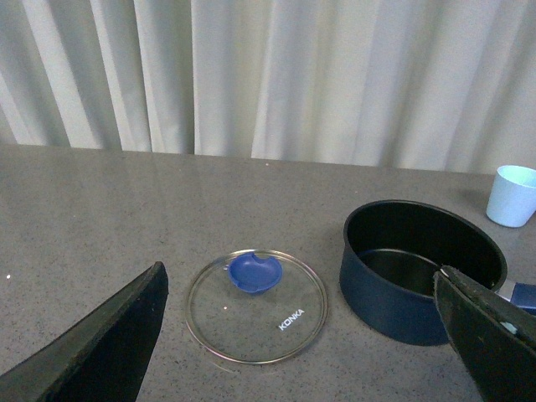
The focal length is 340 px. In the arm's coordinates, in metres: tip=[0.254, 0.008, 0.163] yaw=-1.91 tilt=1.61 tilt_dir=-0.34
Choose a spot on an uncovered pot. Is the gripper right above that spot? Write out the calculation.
Uncovered pot: at (394, 294)
Where the gripper would land: below the picture
Gap right in the picture ≈ 0.120 m
Gap up in the picture ≈ 0.164 m
Picture right, in the arm's axes = (cos(yaw), sin(yaw)) = (cos(-1.91), sin(-1.91)) = (-0.333, -0.943)
Picture up, in the arm's axes = (-sin(yaw), cos(yaw)) = (0.943, -0.333)
Move = gap right × picture right + gap up × picture up = 0.120 × (-0.333, -0.943) + 0.164 × (0.943, -0.333) = (0.115, -0.168) m
Target = tip + move = (0.254, 0.008) + (0.115, -0.168) = (0.369, -0.160) m
Length of the move = √(0.115² + (-0.168)²) = 0.204 m
Lined up (within 0.02 m)? 0.204 ≥ 0.02, so no
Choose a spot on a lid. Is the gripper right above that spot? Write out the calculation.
Lid: at (255, 305)
Where the gripper would land: below the picture
Gap right in the picture ≈ -0.014 m
Gap up in the picture ≈ 0.217 m
Picture right, in the arm's axes = (cos(yaw), sin(yaw)) = (cos(-1.91), sin(-1.91)) = (-0.333, -0.943)
Picture up, in the arm's axes = (-sin(yaw), cos(yaw)) = (0.943, -0.333)
Move = gap right × picture right + gap up × picture up = -0.014 × (-0.333, -0.943) + 0.217 × (0.943, -0.333) = (0.209, -0.059) m
Target = tip + move = (0.254, 0.008) + (0.209, -0.059) = (0.463, -0.051) m
Length of the move = √(0.209² + (-0.059)²) = 0.217 m
Lined up (within 0.02 m)? 0.217 ≥ 0.02, so no
